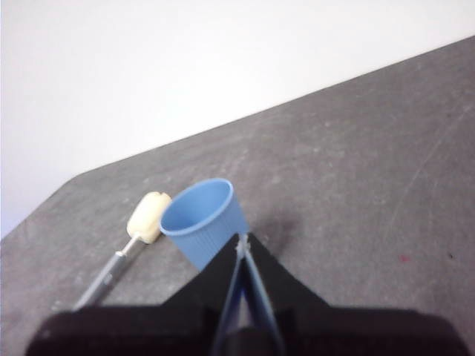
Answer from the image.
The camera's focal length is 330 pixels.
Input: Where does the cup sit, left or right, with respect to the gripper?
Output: Left.
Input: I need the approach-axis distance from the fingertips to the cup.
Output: 0.145 m.
